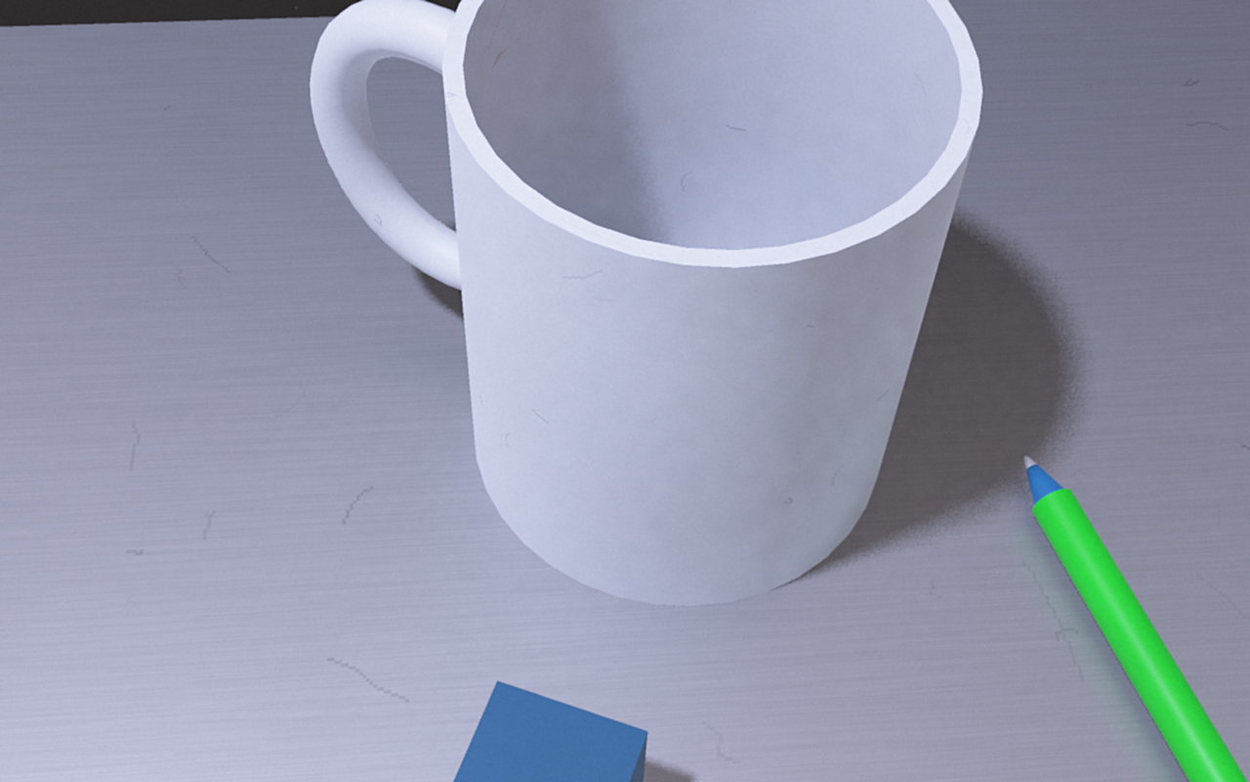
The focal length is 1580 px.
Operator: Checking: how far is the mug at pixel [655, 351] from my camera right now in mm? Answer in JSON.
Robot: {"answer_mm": 228}
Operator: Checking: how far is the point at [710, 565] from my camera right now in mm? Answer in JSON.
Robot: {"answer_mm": 277}
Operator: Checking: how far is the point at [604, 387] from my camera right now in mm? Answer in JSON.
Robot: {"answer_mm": 239}
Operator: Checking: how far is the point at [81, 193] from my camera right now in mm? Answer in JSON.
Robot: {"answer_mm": 344}
